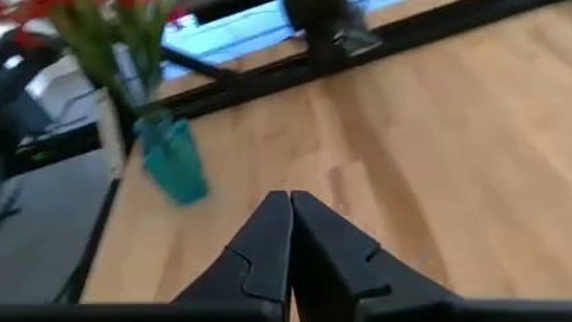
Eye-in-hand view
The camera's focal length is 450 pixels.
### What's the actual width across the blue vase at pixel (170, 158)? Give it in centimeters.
7 centimeters

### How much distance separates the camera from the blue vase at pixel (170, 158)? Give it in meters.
0.54 meters

